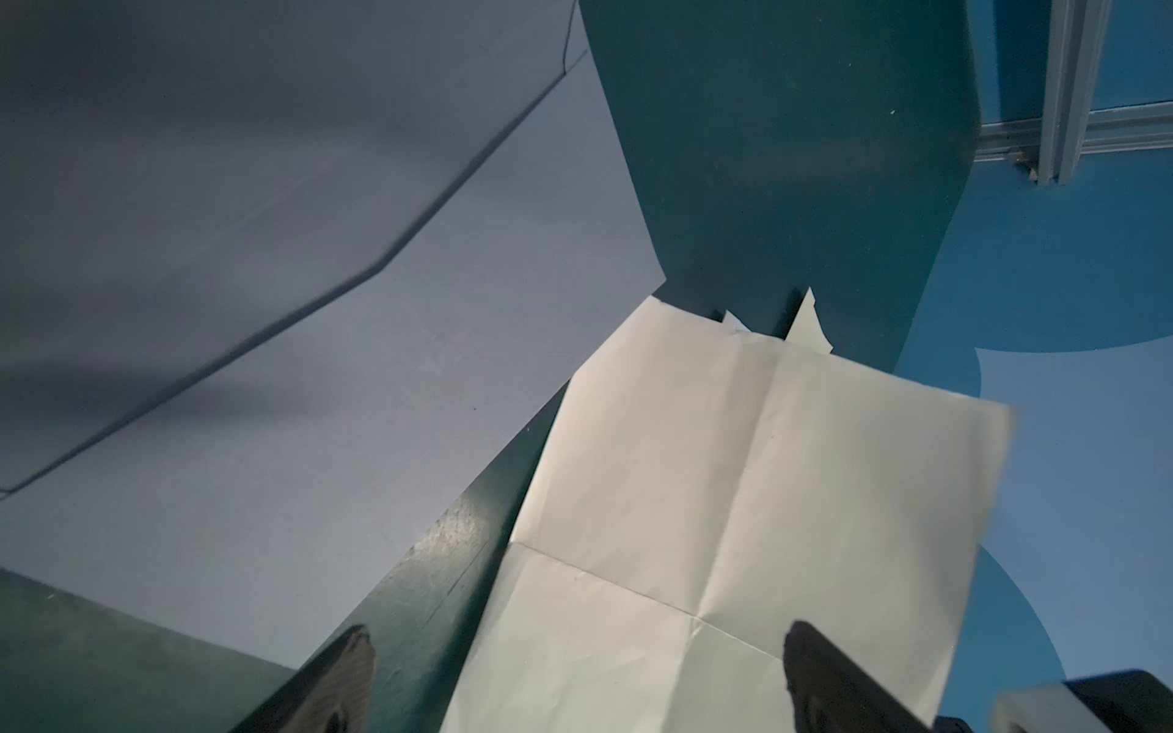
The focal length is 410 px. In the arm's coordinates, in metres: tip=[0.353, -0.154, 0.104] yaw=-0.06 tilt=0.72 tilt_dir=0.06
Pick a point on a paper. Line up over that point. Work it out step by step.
Paper: pixel (759, 484)
Spot straight below the gripper: (425, 461)
Offset right in the image ≈ 0.119 m
Offset up in the image ≈ -0.023 m
Image right, in the arm's axes = (cos(yaw), sin(yaw)) = (cos(-0.06), sin(-0.06)) = (0.998, -0.060)
Image up, in the arm's axes = (-sin(yaw), cos(yaw)) = (0.060, 0.998)
Move = offset right × image right + offset up × image up = 0.119 × (0.998, -0.060) + (-0.023) × (0.060, 0.998) = (0.117, -0.030) m
Target = tip + move = (0.353, -0.154) + (0.117, -0.030) = (0.470, -0.184) m
Length of the move = √(0.117² + (-0.030)²) = 0.121 m
Lined up before moving (within 0.02 m)? 0.121 ≥ 0.02, so no
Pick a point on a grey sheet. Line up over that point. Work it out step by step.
Grey sheet: pixel (234, 517)
Spot straight below the gripper: (425, 461)
Offset right in the image ≈ -0.057 m
Offset up in the image ≈ 0.005 m, after correcting for the viewing angle (in raw pixels, the point is below the landing spot)
Image right, in the arm's axes = (cos(yaw), sin(yaw)) = (cos(-0.06), sin(-0.06)) = (0.998, -0.060)
Image up, in the arm's axes = (-sin(yaw), cos(yaw)) = (0.060, 0.998)
Move = offset right × image right + offset up × image up = -0.057 × (0.998, -0.060) + 0.005 × (0.060, 0.998) = (-0.057, 0.008) m
Target = tip + move = (0.353, -0.154) + (-0.057, 0.008) = (0.296, -0.146) m
Length of the move = √((-0.057)² + 0.008²) = 0.058 m
Lined up before moving (within 0.02 m)? 0.058 ≥ 0.02, so no
